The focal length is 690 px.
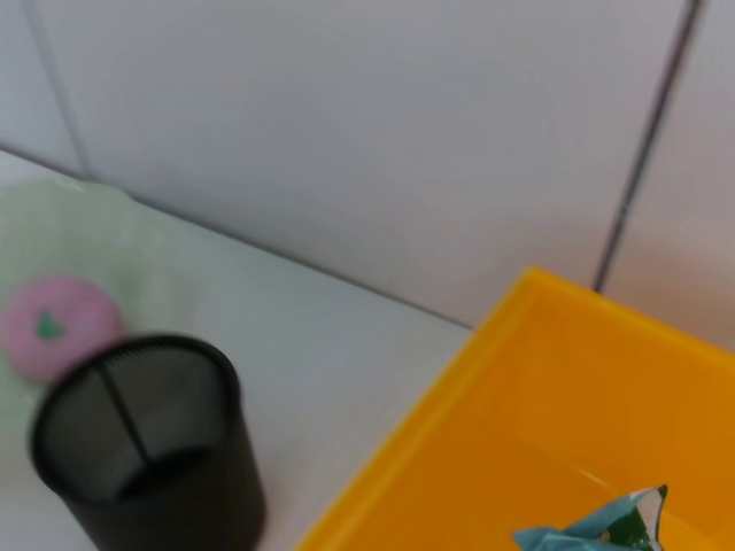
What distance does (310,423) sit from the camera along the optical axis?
0.391 meters

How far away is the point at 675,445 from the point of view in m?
0.342

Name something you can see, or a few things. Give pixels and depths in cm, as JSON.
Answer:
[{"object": "pen holder", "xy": [144, 448], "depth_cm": 33.6}]

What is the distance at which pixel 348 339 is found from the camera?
0.433 metres

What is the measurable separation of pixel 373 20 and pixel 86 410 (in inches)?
8.68

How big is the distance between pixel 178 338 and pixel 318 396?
0.121m

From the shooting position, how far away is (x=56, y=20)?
44.9 cm

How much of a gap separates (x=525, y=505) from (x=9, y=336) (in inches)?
11.47

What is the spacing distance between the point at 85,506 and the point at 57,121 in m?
0.362

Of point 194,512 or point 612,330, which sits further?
point 612,330

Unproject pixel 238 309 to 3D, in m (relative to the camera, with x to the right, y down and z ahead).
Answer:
(-0.088, 0.021, 0.450)

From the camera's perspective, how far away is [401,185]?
39.8cm

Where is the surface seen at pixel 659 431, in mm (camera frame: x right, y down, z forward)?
(139, 75, 343)

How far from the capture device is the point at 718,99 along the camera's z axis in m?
0.287

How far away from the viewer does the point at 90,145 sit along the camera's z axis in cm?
53.0

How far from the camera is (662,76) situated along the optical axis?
0.289 m

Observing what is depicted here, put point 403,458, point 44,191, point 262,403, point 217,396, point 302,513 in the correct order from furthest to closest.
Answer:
point 44,191, point 262,403, point 302,513, point 217,396, point 403,458

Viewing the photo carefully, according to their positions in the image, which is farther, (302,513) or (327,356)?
(327,356)
